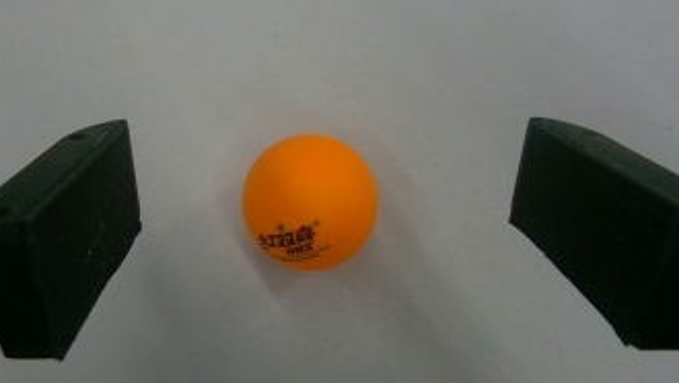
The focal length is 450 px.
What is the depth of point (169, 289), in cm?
14.7
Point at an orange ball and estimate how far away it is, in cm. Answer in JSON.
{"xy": [311, 196], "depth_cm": 11.6}
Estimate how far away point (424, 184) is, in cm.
15.5
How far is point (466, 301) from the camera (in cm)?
14.6
